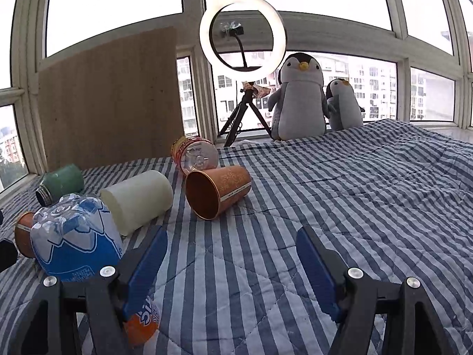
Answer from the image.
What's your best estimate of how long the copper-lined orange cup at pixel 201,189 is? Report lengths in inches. 3.8 inches, roughly.
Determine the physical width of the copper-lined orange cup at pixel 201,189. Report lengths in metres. 0.061 metres or so.
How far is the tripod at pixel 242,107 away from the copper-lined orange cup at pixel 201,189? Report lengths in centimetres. Looks like 35.4 centimetres.
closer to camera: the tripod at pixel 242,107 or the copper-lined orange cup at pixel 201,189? The copper-lined orange cup is nearer.
